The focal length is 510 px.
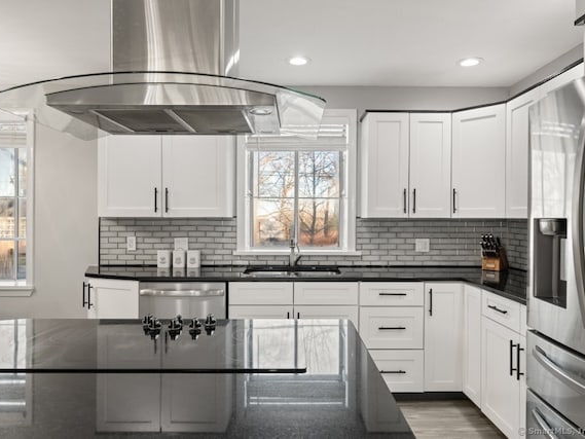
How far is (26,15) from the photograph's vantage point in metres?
2.85

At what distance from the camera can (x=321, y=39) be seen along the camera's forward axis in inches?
125

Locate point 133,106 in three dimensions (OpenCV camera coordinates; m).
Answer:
(-0.46, -0.33, 1.48)

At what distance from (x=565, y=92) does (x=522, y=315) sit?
4.26 feet

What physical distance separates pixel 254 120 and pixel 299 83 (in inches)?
104

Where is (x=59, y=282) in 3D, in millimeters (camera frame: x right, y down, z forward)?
(-2001, 538, 4409)

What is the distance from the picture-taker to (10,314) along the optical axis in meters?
4.42

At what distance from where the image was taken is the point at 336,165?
14.3ft

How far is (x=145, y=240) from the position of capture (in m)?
4.33

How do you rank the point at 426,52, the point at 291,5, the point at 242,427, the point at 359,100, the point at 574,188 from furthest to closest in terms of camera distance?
the point at 359,100
the point at 426,52
the point at 291,5
the point at 574,188
the point at 242,427

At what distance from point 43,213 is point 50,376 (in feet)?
10.7

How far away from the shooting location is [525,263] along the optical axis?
3779 millimetres

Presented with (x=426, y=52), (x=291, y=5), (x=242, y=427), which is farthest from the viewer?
(x=426, y=52)

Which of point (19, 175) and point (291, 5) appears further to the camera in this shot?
point (19, 175)

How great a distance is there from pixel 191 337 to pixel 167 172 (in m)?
2.24

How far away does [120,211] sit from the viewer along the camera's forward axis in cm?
398

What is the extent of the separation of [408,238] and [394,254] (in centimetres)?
18

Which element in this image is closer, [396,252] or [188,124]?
[188,124]

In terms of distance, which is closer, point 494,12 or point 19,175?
point 494,12

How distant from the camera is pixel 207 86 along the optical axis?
141cm

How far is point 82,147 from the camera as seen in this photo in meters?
4.38

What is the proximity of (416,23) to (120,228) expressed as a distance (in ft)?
9.36

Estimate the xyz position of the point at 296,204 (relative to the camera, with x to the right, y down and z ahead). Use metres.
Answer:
(0.04, -0.13, 4.37)
